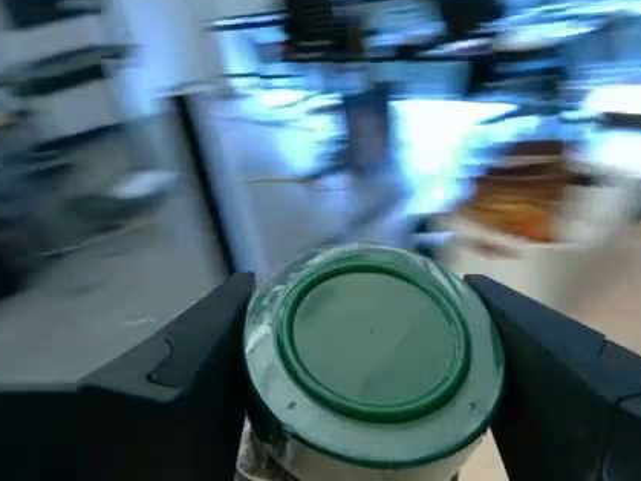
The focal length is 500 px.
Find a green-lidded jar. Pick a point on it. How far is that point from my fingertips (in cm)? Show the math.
Where the fingertips would meet: at (347, 297), depth ≈ 11.0 cm
Green-lidded jar: at (377, 353), depth ≈ 8.0 cm
Forward = object depth − fingertip depth = 8.0 − 11.0 = -3.0 cm
Right of the fingertips ≈ 0.2 cm
Down from the fingertips ≈ 0.4 cm
Straight-line distance = √(forward² + right² + down²) = √((-3.0)² + 0.2² + 0.4²) = 3.0 cm
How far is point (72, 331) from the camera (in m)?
2.121
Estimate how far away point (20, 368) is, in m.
1.952
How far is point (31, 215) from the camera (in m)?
2.882
